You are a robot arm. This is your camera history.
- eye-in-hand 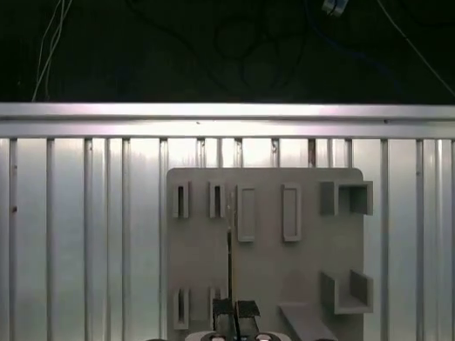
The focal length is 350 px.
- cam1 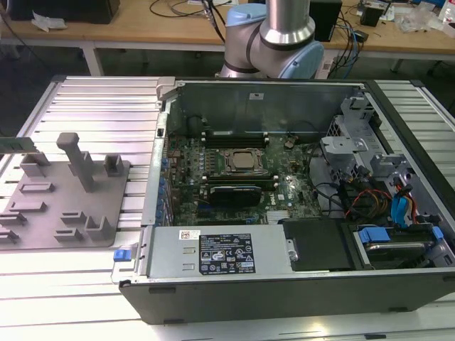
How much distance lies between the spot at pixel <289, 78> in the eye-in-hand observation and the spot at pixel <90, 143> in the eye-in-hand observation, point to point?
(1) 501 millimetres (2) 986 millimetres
(2)
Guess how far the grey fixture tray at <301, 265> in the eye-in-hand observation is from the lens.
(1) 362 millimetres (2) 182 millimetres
(1)
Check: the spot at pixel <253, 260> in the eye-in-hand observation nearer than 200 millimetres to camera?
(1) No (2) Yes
(1)
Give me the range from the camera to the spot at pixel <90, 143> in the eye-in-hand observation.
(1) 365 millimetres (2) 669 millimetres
(1)
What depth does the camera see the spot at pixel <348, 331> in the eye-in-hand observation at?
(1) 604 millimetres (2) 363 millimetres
(2)
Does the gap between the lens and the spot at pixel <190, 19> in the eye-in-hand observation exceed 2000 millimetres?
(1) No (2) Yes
(1)
